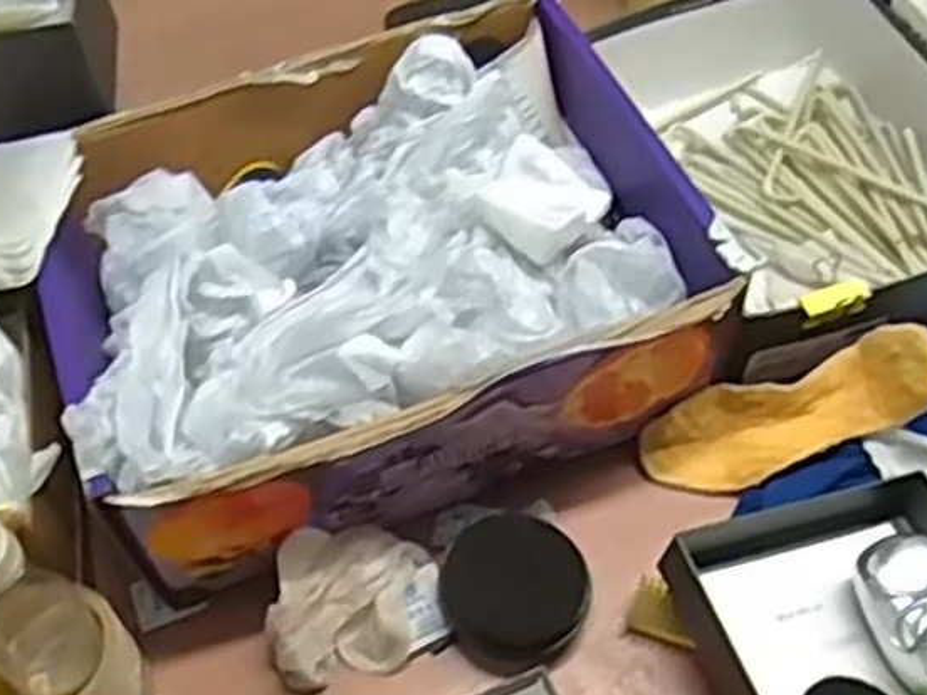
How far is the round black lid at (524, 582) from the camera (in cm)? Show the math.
Edge pixels: (515, 510), (515, 674)
Physical size: about 10.3 cm
Size in pixels = 674 - 510 = 164 px
Focal length: about 1120 px
Distance from the camera = focal length * physical size / size in pixels = 1120 * 10.3 / 164 = 70.3 cm
